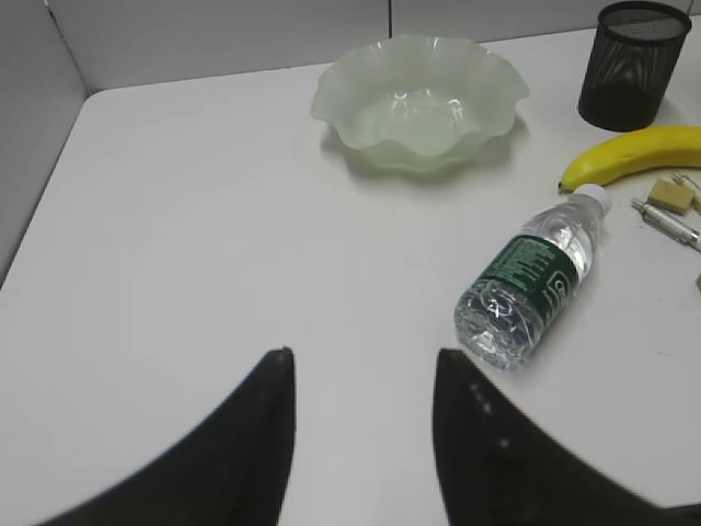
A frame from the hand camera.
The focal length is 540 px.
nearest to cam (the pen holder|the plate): The pen holder.
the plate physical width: 8 in.
